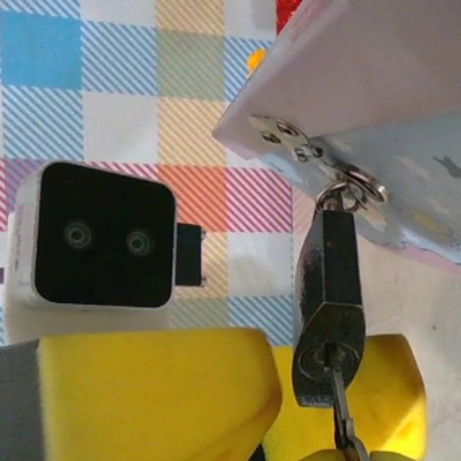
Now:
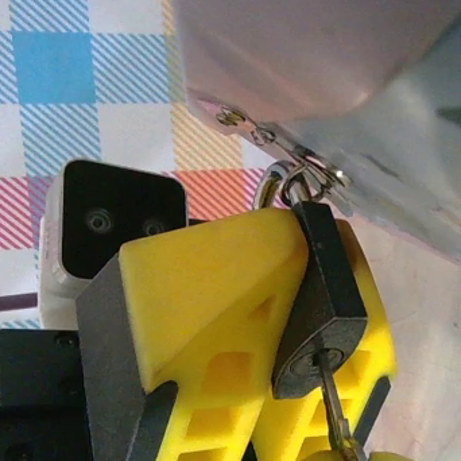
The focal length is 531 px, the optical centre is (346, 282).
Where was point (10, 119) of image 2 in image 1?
out of view
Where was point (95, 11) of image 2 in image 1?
out of view
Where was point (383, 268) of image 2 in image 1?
[364, 272]
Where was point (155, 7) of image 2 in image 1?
[149, 0]
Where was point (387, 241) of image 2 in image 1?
[370, 246]
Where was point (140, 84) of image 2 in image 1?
[128, 75]
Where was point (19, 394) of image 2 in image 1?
moved
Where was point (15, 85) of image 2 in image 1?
out of view
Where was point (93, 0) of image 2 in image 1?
out of view
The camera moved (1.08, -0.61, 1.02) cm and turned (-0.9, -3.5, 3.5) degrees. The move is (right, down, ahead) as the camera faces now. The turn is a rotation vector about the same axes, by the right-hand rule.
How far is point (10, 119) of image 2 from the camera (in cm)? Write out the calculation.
Match in image 1: out of view, so can't triangulate
Estimated depth: about 63.4 cm
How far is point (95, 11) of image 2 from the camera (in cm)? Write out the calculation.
Match in image 1: out of view, so can't triangulate
Estimated depth: about 65.4 cm
